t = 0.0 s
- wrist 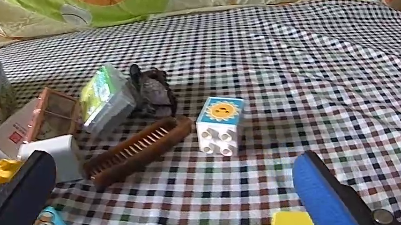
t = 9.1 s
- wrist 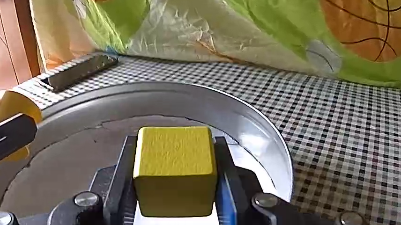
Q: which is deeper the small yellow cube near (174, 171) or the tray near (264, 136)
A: the tray
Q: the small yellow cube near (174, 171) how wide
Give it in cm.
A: 2.8 cm
